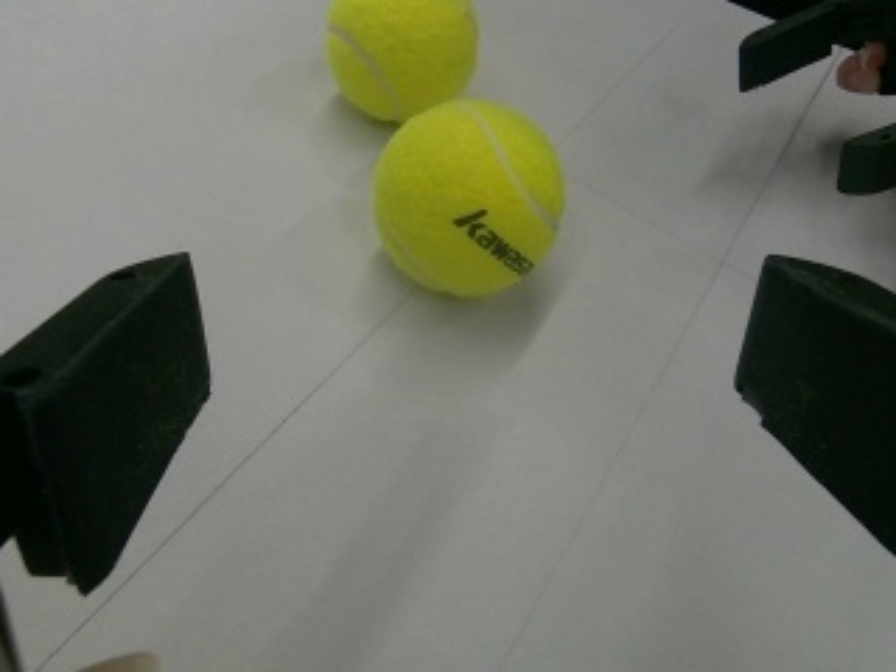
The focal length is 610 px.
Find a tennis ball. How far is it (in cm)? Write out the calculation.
Position in the image: (469, 186)
Endpoints: (469, 102), (469, 295)
Size in pixels = 295 - 102 = 193 px
Actual size ~ 6.2 cm
Distance from the camera = focal length * actual size / size in pixels = 610 * 6.2 / 193 = 19.6 cm
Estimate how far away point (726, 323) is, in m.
0.243
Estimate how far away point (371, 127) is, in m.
0.281
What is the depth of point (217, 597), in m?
0.156
